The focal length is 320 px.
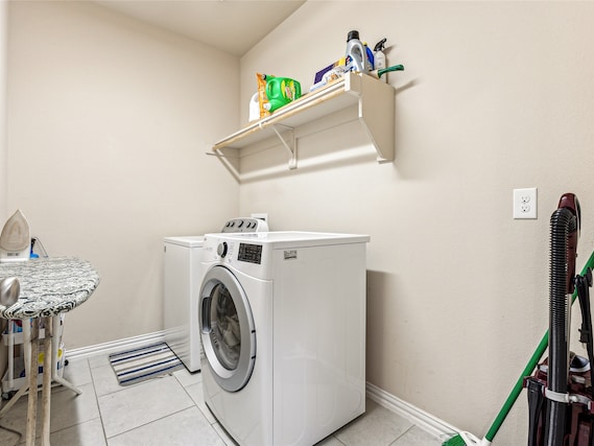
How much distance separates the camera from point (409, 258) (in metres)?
1.62

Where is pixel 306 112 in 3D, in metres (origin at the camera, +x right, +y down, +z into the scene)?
(0.06, -0.67, 1.92)

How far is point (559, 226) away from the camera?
2.92 feet

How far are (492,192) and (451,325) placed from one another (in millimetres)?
627

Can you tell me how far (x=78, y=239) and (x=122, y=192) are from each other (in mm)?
445

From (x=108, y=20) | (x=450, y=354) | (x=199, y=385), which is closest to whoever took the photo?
(x=450, y=354)

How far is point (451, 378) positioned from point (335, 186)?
1201mm

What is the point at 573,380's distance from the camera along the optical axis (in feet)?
3.06

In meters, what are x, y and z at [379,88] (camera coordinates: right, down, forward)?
(0.42, -0.69, 1.62)

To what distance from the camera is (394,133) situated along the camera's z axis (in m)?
1.69

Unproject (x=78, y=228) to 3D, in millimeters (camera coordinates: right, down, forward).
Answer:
(-1546, 38, 2254)

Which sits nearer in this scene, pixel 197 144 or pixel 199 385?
pixel 199 385

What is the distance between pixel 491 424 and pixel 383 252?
34.4 inches

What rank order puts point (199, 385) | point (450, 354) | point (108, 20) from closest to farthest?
point (450, 354)
point (199, 385)
point (108, 20)

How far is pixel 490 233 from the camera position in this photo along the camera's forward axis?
52.4 inches

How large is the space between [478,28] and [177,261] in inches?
85.0

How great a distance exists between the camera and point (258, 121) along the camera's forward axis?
7.16 feet

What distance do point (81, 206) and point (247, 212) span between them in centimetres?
125

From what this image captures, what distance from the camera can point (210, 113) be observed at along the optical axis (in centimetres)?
287

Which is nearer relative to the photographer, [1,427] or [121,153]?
[1,427]

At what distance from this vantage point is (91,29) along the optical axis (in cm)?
231

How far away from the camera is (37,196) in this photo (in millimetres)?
2113
